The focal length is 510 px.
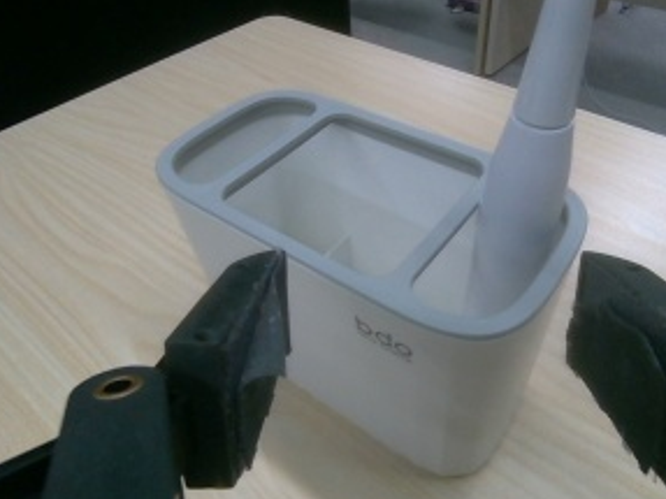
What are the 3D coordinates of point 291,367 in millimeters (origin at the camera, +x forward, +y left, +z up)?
(234, 19, -54)

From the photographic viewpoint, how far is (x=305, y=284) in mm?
160

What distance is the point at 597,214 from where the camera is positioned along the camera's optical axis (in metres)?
0.311

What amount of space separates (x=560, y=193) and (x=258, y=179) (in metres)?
0.111

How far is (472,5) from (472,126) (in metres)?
1.852

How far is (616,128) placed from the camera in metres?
0.374

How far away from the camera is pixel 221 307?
78mm

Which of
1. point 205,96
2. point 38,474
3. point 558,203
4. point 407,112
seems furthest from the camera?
point 205,96

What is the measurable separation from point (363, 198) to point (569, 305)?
0.131 m

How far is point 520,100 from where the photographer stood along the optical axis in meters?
0.124

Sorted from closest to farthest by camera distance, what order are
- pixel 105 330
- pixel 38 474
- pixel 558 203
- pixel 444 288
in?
pixel 38 474 < pixel 558 203 < pixel 444 288 < pixel 105 330

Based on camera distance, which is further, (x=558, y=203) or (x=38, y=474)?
(x=558, y=203)

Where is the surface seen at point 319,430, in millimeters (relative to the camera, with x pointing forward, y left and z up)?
(234, 6, -84)

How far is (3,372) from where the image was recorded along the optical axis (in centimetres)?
27.6

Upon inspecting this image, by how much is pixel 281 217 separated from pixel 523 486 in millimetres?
166

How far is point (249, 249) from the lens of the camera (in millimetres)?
171

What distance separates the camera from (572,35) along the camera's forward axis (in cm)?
10.9

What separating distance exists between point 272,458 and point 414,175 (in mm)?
139

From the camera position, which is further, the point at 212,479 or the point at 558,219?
the point at 558,219

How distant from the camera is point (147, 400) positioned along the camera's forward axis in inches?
2.50

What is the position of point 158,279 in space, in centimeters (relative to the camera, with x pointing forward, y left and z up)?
(31.0, 10.2, -1.8)

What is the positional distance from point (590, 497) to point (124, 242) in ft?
0.971
